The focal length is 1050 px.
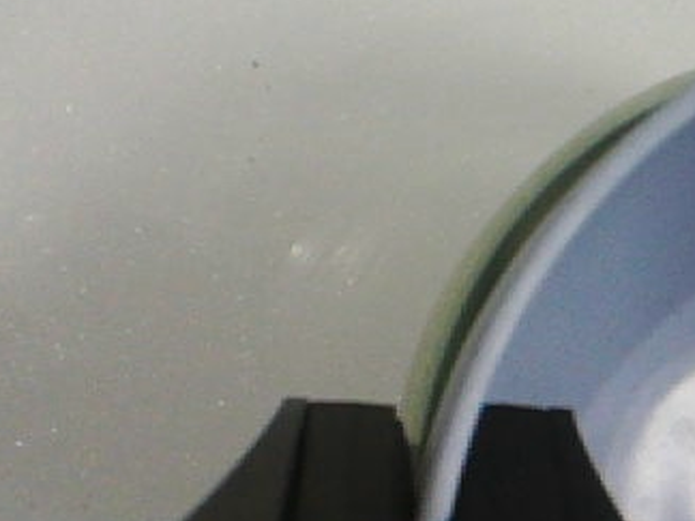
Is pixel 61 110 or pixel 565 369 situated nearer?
pixel 565 369

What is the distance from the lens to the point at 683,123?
12.4 cm

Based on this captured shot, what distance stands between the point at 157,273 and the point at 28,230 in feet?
0.074

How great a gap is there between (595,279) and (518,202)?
0.050m

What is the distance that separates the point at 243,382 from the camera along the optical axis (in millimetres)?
193

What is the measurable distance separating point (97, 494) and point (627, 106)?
4.77 inches

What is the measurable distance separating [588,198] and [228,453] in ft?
0.312

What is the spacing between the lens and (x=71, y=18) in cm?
18.8

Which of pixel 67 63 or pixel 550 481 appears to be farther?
pixel 67 63

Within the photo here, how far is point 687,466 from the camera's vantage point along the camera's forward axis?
0.162 m

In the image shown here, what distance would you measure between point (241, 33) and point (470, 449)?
0.111 meters

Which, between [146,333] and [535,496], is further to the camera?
[146,333]

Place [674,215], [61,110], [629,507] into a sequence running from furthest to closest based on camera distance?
[61,110] → [629,507] → [674,215]

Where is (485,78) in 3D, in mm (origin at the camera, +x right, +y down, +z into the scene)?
(27, -35, 200)

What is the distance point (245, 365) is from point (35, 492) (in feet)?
0.134

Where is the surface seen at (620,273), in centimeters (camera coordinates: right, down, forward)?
(3.9, 0.2, 14.6)

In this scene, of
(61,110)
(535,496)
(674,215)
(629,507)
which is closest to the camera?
(535,496)

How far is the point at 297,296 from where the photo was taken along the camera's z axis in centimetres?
19.4

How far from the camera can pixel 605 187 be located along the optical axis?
0.403 feet

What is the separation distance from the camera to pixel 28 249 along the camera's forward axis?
0.612 feet

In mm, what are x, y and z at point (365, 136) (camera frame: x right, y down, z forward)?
(3, -23, 196)

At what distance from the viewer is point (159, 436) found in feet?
0.623

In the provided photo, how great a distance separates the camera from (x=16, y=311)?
18.6cm
